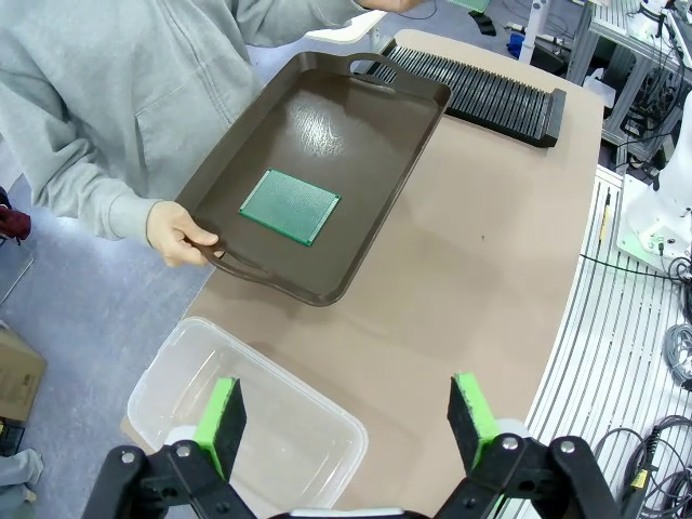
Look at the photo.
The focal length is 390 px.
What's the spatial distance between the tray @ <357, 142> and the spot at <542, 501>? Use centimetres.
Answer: 55.7
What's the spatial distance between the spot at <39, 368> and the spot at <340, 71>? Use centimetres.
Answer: 191.1
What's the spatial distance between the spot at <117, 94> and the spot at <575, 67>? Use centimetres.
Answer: 191.1
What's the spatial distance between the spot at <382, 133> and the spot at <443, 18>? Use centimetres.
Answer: 246.4
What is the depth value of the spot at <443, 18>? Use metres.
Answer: 2.364
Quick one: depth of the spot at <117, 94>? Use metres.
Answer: 0.495
